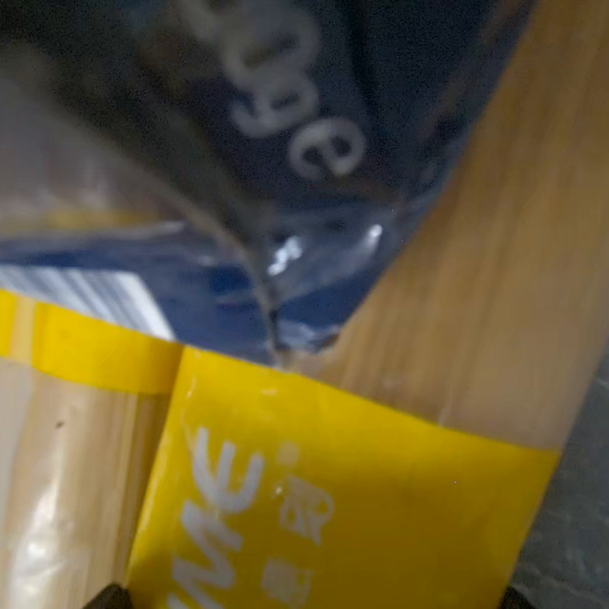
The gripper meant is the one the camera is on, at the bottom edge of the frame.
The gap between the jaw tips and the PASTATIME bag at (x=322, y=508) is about 36 mm.
